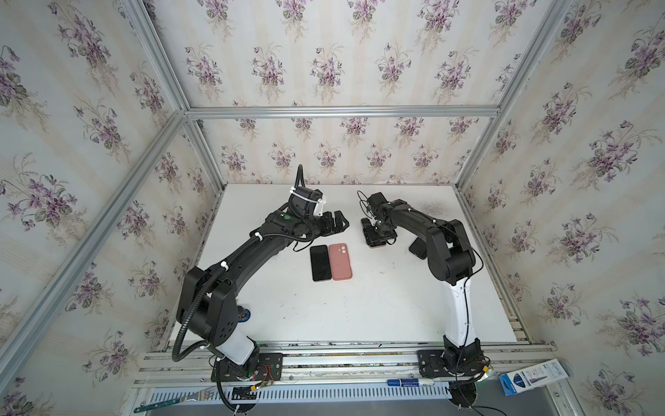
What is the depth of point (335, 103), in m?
1.013
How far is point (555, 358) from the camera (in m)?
0.753
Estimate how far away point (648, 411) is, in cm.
55.1
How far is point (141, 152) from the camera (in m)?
0.766
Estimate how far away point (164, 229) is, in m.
0.877
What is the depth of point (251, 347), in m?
0.633
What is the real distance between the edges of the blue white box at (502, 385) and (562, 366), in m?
0.194
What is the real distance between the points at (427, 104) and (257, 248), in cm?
88.0
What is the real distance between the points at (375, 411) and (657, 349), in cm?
64.3
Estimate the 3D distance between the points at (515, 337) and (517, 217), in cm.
40.9
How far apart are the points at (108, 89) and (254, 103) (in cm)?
46.1
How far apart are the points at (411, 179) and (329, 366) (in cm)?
90.8
